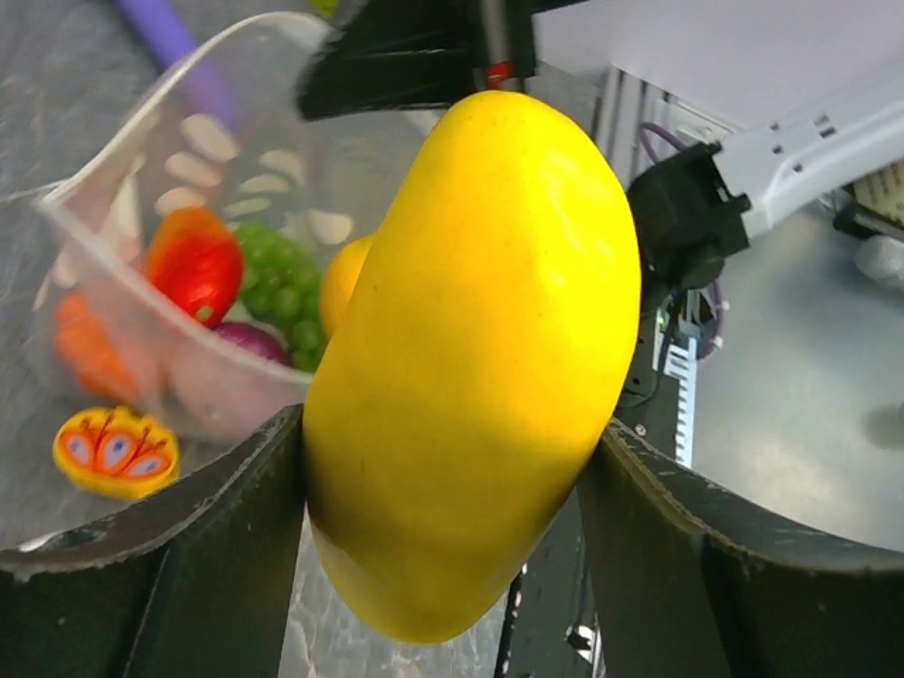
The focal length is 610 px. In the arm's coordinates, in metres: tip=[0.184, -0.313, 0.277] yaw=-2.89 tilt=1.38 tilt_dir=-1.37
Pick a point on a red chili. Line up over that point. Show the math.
Red chili: pixel (194, 267)
Going straight down, the gripper lands at: (445, 416)
Error right in the image ≈ -0.092 m
Error up in the image ≈ 0.125 m
Image right, in the arm's axes = (cos(yaw), sin(yaw)) = (cos(-2.89), sin(-2.89)) = (-0.969, -0.249)
Image up, in the arm's axes = (-sin(yaw), cos(yaw)) = (0.249, -0.969)
Move = error right × image right + error up × image up = -0.092 × (-0.969, -0.249) + 0.125 × (0.249, -0.969) = (0.120, -0.098) m
Goal = tip + move = (0.184, -0.313) + (0.120, -0.098) = (0.304, -0.411) m
Length of the move = √(0.120² + (-0.098)²) = 0.155 m
Lined up before the move (within 0.02 m)? 0.155 ≥ 0.02, so no
